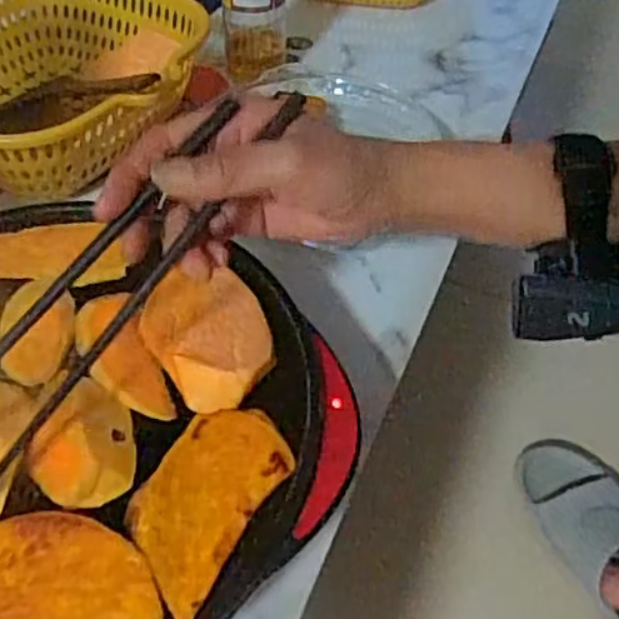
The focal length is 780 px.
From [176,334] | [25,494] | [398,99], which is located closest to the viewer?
[25,494]

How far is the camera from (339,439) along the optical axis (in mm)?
391

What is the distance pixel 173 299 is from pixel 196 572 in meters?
0.14

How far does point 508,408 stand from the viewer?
37.81 inches

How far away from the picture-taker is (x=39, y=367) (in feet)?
1.36

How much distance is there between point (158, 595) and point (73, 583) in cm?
3.5

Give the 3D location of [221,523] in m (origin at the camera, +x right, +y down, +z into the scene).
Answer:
(-0.039, 0.089, 0.363)

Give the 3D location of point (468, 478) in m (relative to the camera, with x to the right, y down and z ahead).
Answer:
(0.172, 0.175, 0.920)

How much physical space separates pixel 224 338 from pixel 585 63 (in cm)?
168.7

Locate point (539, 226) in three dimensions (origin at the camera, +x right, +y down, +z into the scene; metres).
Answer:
(0.107, -0.041, 0.369)

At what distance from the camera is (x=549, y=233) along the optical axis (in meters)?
0.37

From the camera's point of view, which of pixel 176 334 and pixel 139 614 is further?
pixel 176 334

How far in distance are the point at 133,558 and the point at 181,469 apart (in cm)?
4.6

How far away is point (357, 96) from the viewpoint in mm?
653

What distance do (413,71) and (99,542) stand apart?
1.671 ft

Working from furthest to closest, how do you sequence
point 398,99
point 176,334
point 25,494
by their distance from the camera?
point 398,99 → point 176,334 → point 25,494

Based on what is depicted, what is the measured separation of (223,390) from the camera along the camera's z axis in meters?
0.40

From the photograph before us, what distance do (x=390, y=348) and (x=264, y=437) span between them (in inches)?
5.16

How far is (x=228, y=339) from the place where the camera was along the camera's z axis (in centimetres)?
41.8

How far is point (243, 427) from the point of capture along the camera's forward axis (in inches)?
15.57

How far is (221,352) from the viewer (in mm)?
412
